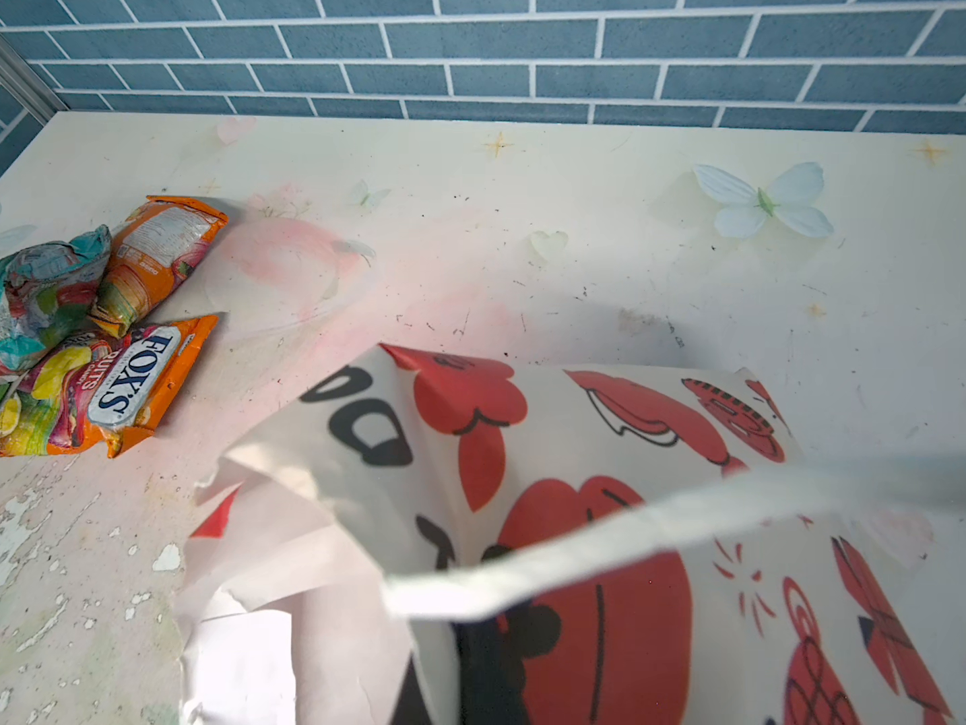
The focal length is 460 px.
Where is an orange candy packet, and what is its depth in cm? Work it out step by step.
Location: (165, 238)
Edges: (96, 323), (196, 199)
Size in pixels = √((196 - 96)² + (323 - 199)²) = 159 px
Real size ≈ 14.6 cm
Distance from the camera = focal length × real size / size in pixels = 460 × 14.6 / 159 = 42.2 cm
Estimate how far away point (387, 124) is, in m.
0.514
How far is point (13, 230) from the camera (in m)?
0.528
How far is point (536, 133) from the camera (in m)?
0.471
